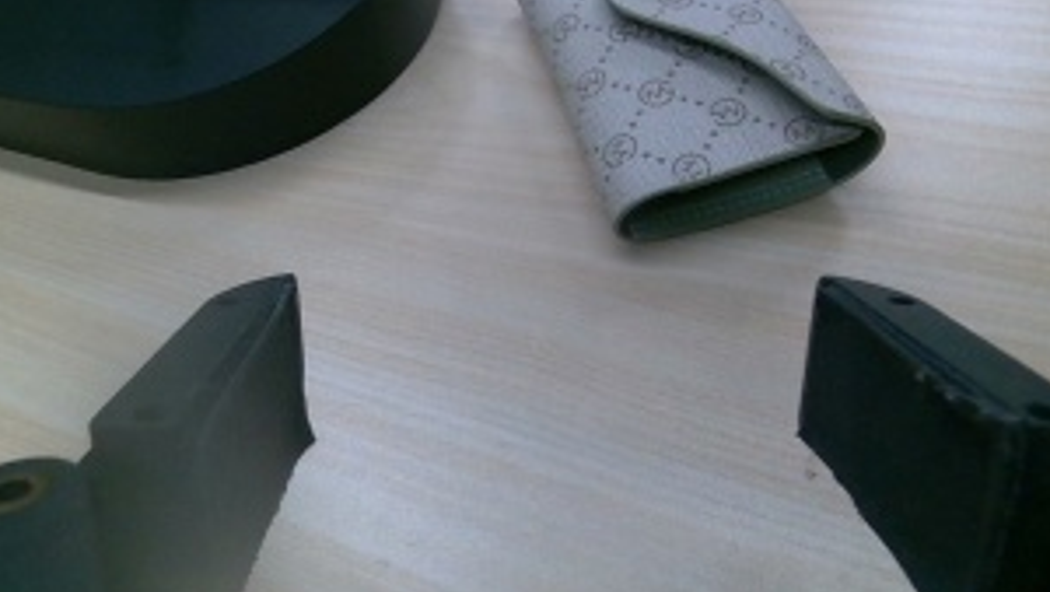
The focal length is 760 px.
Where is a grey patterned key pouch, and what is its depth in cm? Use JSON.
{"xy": [726, 127], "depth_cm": 17.8}
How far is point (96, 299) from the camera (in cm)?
20.5
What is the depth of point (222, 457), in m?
0.07
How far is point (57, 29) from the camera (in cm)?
28.4
